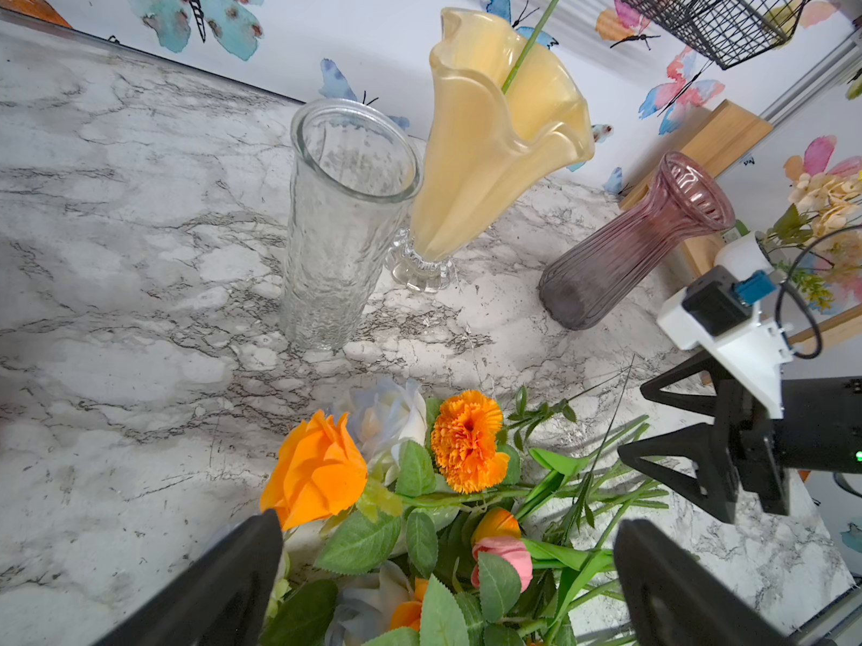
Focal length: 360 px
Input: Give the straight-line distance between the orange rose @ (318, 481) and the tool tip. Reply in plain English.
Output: Measured from the fingertips, the orange rose @ (318, 481) is 5.4 inches away.
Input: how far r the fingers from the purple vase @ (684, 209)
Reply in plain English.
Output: The Euclidean distance from the gripper fingertips to the purple vase @ (684, 209) is 14.7 inches.
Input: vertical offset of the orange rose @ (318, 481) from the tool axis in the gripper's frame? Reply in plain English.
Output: The up/down offset of the orange rose @ (318, 481) from the tool axis, in the tool frame, is 3.1 inches down.
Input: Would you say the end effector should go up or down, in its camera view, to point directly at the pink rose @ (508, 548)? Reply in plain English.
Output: To be aimed dead at the pink rose @ (508, 548), I should move in my camera view down.
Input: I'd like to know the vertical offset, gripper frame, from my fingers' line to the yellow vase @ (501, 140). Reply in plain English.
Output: To bring the jaws onto the yellow vase @ (501, 140) vertically in the wrist view, the gripper should travel 3.3 inches up.
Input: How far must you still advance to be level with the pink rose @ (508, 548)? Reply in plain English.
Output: Looking down the gripper's axis, the fingertips are behind the pink rose @ (508, 548) by 3.4 inches.
